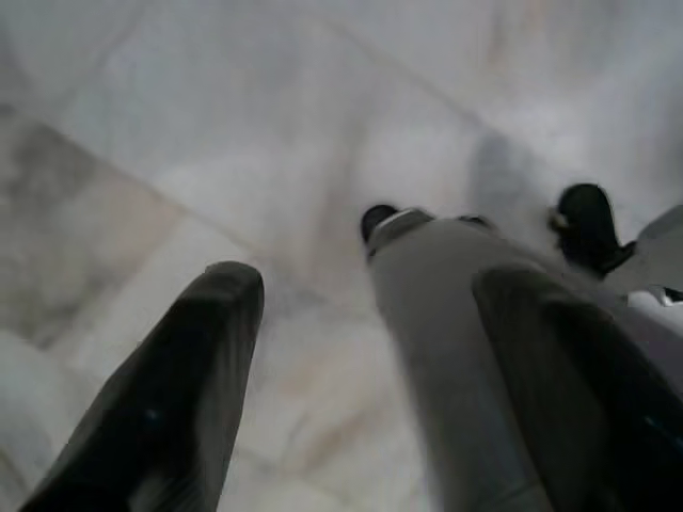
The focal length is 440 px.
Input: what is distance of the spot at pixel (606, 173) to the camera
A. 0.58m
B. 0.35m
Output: A
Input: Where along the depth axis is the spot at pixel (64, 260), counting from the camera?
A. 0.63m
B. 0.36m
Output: A
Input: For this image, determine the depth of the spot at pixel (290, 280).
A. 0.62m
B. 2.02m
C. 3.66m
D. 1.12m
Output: A
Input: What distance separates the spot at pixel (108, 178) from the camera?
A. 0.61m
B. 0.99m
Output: A
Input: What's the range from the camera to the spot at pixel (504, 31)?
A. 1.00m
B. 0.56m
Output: B
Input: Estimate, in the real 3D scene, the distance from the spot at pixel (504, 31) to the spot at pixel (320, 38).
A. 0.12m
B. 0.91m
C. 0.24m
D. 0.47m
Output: C
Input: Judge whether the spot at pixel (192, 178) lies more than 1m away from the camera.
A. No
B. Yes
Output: A
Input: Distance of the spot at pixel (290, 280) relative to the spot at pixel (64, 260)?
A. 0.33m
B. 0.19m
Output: A
